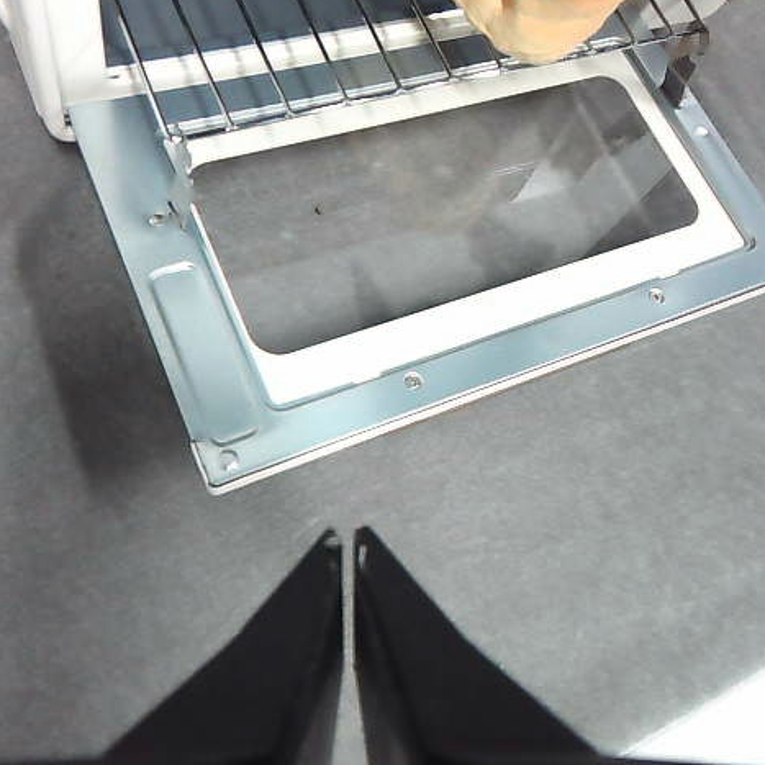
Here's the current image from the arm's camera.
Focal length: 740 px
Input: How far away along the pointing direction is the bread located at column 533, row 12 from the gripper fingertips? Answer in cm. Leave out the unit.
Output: 19.6
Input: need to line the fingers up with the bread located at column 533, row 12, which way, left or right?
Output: right
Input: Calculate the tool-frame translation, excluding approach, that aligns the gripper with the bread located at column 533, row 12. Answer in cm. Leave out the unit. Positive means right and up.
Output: (6.9, 10.0)
